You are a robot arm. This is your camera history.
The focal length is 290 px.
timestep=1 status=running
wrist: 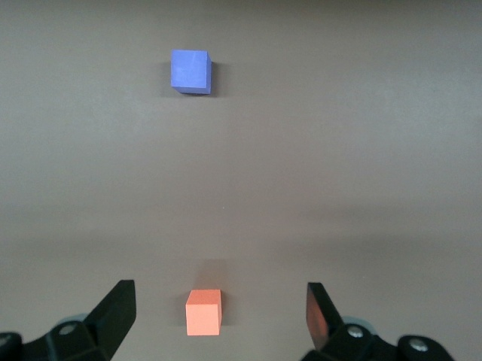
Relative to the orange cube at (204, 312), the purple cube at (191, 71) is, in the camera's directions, 1.2 cm left, 42.4 cm up and 6.4 cm back.
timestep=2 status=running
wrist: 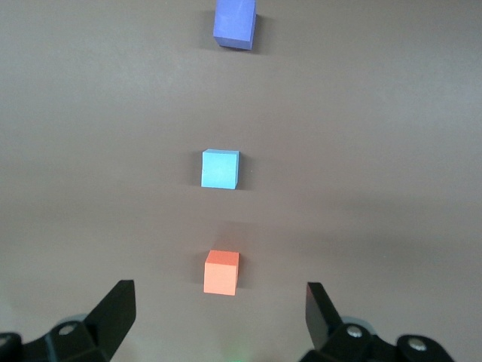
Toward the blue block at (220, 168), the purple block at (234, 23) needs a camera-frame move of 2.5 cm left, 22.3 cm down and 4.7 cm forward.
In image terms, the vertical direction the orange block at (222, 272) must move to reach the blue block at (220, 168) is up.
